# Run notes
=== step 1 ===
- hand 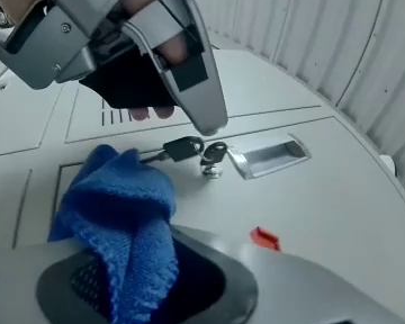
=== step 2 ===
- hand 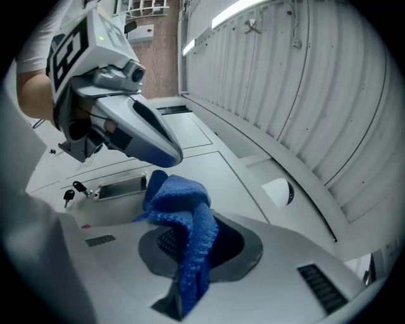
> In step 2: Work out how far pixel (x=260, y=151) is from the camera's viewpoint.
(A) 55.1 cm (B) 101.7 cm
(B) 101.7 cm
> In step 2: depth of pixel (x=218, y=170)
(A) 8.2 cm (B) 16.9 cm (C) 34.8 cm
(B) 16.9 cm
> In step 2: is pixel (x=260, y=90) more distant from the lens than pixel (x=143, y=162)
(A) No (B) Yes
(B) Yes
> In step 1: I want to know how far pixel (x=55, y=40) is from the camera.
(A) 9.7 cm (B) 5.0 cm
(B) 5.0 cm
